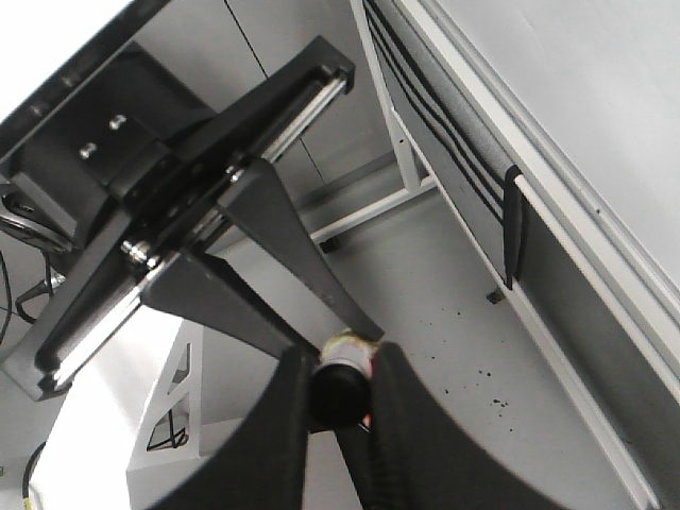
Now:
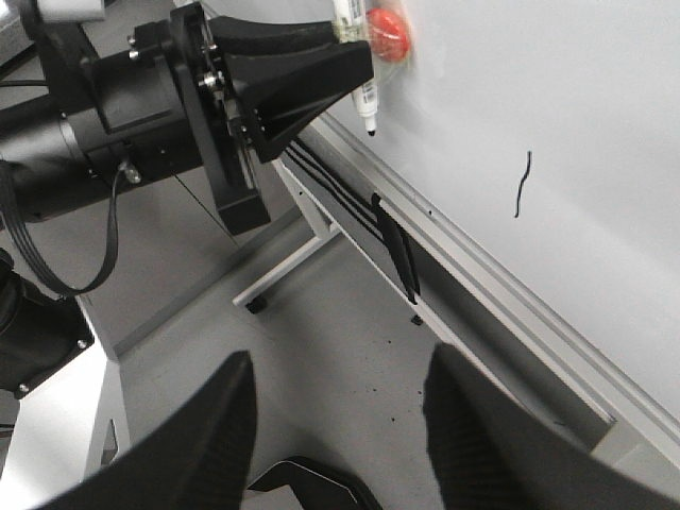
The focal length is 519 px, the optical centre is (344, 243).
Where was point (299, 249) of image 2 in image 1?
[384, 197]
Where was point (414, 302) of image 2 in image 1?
[510, 287]
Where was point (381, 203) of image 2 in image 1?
[519, 180]
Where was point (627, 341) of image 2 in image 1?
out of view
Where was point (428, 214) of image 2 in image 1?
[593, 211]
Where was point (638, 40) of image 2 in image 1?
out of view
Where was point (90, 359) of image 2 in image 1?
hidden
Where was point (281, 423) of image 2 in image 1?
hidden
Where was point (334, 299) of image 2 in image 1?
[410, 256]
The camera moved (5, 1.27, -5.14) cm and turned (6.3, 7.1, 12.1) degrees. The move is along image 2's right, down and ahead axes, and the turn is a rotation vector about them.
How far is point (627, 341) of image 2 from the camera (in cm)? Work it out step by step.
In image 1: out of view, so can't triangulate
Depth ~ 28.1 cm
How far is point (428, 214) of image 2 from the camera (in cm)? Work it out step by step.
In image 1: (593, 211)
Lens distortion: small
With the camera's turn undone = (593, 211) rotated by (-6.3, -7.1, -12.1) degrees = (512, 226)
Disparity in x = 512 - 428 = 84 px
Pixels from centre = 512 - 344 = 168 px
Depth = (focal length * move right - pixels from centre * move ahead) / disparity = (519 * 5 - 168 * (-5.14)) / 84 = (2595 - (-863.52)) / 84 = 3458.52 / 84 = 41.2 cm
